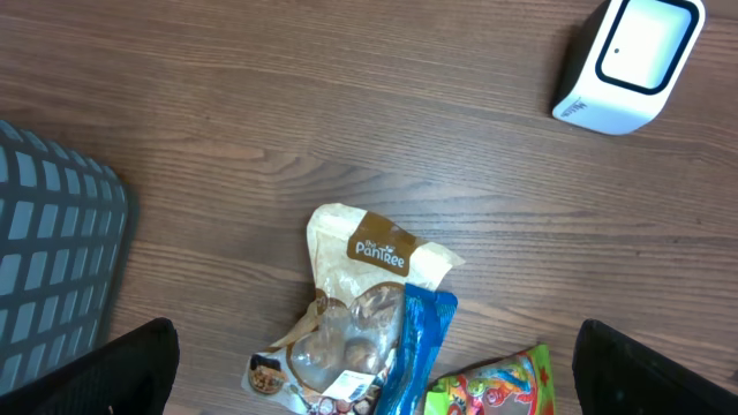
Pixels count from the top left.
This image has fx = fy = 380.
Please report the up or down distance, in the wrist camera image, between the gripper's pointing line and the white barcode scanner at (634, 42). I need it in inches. That's 2.4 inches up, gripper frame.
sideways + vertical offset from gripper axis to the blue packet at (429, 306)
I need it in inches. The gripper should go 2.4 inches to the right and 7.2 inches down.
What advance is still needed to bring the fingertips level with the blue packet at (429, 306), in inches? 8.9 inches ahead.
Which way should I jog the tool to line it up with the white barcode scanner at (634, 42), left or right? Right, I think.
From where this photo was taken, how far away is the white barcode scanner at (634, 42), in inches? Somewhere near 13.9 inches.
